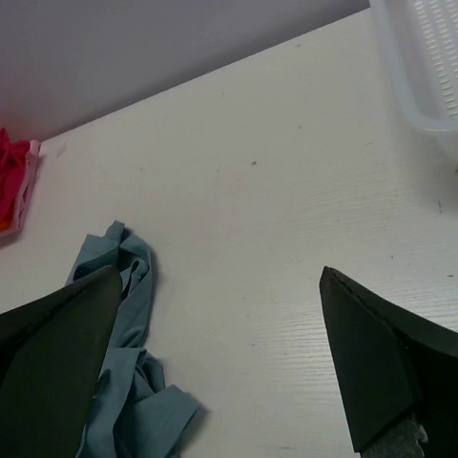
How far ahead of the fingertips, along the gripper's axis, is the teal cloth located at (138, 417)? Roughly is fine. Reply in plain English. Close to 1 cm.
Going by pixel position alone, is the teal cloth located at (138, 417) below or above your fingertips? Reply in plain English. In the image, the teal cloth located at (138, 417) is below the fingertips.
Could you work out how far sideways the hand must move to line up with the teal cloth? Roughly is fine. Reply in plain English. Maybe 9 cm to the left.
